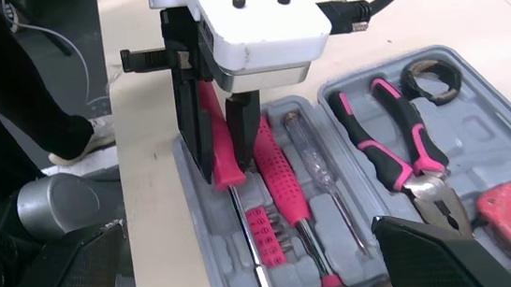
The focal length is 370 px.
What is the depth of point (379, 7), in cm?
17.5
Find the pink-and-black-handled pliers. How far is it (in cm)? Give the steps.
Location: (418, 179)
Edges: (378, 178), (434, 143)
Apparent span = √((434 − 378)² + (178 − 143)²) = 66 px
Real span ≈ 4.7 cm
Distance from the camera = focal length × real span / apparent span = 370 × 4.7 / 66 = 26.3 cm
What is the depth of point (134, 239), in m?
0.29
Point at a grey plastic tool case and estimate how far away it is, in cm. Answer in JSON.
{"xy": [468, 128], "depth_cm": 26.8}
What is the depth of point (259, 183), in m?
0.27
